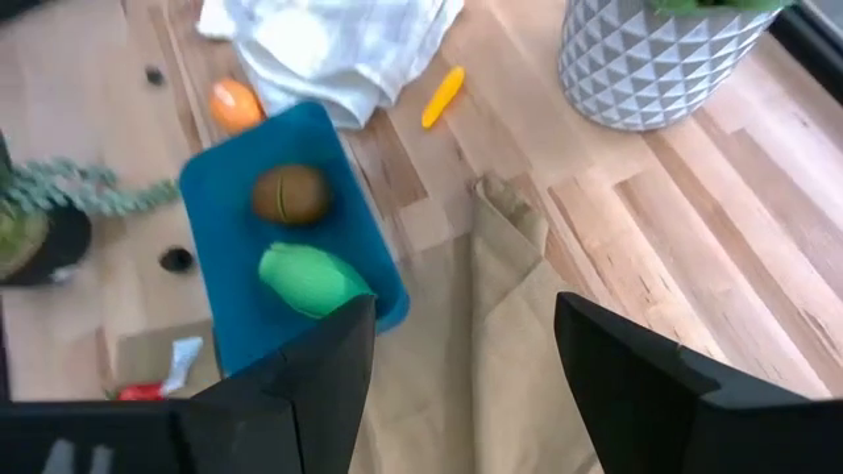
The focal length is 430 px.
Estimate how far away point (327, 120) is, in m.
0.337
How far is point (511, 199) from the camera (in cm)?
34.6
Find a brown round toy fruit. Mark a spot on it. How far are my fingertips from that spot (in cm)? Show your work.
Where the fingertips would meet: at (471, 310), depth ≈ 10.9 cm
Brown round toy fruit: at (291, 192), depth ≈ 32.9 cm
Forward = object depth - fingertip depth = 32.9 - 10.9 = 22.0 cm
Right of the fingertips ≈ -11.7 cm
Down from the fingertips ≈ -5.3 cm
Straight-line distance = sqrt(forward^2 + right^2 + down^2) = sqrt(22.0^2 + (-11.7)^2 + (-5.3)^2) = 25.5 cm
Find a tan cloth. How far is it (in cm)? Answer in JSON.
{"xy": [472, 412], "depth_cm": 30.3}
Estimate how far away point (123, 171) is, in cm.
42.0
